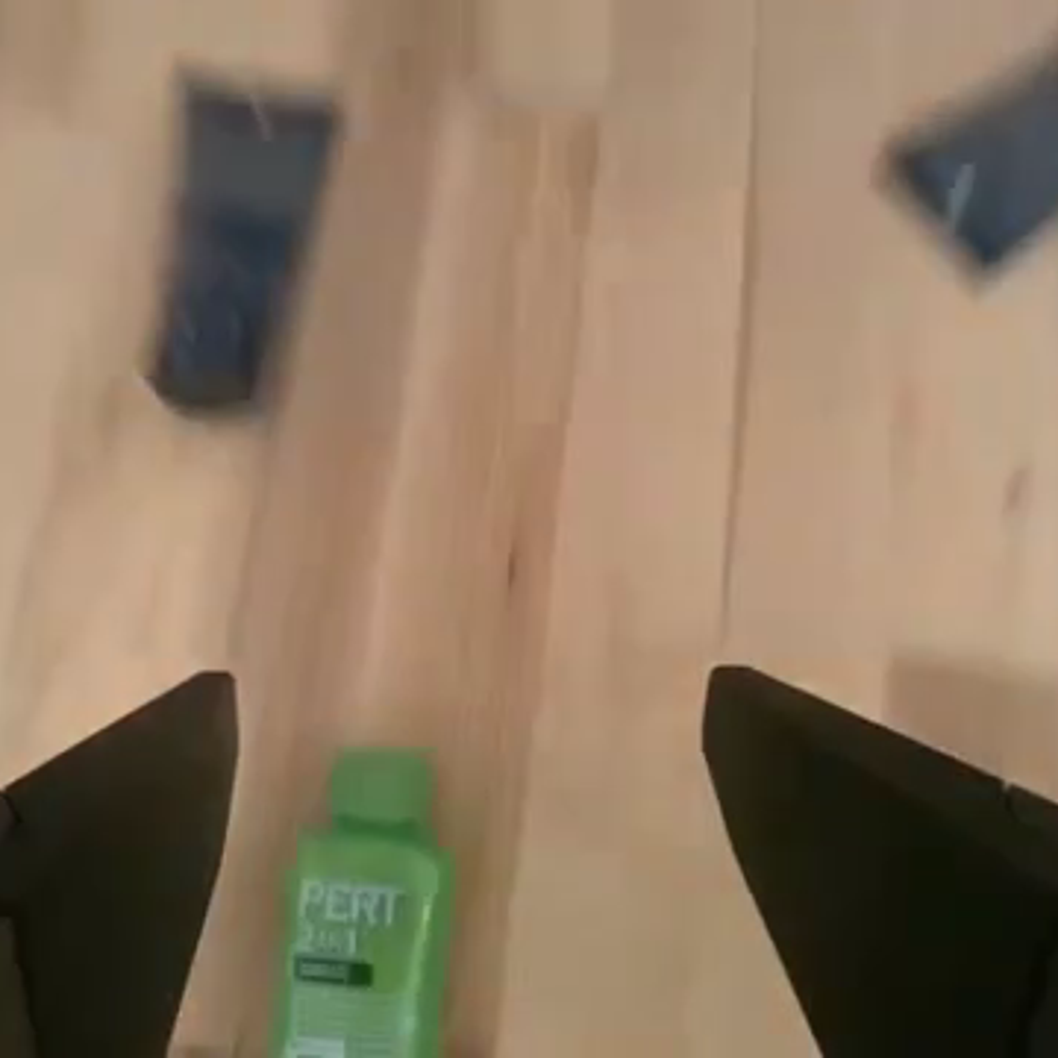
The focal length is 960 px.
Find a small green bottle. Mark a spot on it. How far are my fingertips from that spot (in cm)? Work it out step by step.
Where the fingertips would meet: at (486, 704), depth ≈ 11.0 cm
Small green bottle: at (368, 918), depth ≈ 20.2 cm
Ahead = object depth − fingertip depth = 20.2 − 11.0 = 9.2 cm
Right of the fingertips ≈ -1.6 cm
Down from the fingertips ≈ 6.2 cm
Total distance = √(ahead² + right² + down²) = √(9.2² + (-1.6)² + 6.2²) = 11.2 cm
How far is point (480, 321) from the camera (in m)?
0.259
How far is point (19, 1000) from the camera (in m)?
0.057
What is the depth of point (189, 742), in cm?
8.8
